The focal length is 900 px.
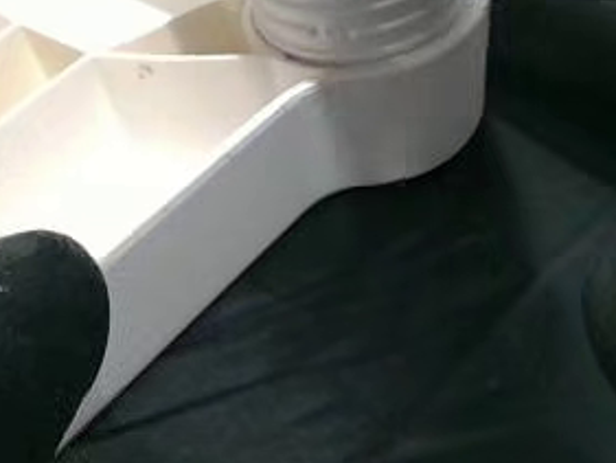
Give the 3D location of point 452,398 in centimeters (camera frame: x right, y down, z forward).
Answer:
(2.6, 3.0, 16.4)

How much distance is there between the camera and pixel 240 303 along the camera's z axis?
18.7 centimetres

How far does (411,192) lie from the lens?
0.200 meters

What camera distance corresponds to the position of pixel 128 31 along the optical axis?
0.232 meters

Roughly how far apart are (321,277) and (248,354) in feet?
0.076

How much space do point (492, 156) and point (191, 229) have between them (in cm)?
7.5

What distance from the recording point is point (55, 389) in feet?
0.273

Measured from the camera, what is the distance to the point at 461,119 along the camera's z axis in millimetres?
192

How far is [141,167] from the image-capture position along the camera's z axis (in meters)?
0.202

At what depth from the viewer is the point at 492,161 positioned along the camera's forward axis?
202 mm

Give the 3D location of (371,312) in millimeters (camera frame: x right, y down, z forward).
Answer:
(13, 16, 181)

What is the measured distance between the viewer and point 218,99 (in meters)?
0.190

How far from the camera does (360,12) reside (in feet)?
0.534

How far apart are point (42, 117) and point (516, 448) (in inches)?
4.48

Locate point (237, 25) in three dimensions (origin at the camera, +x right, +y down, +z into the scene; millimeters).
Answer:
(-15, -44, 191)
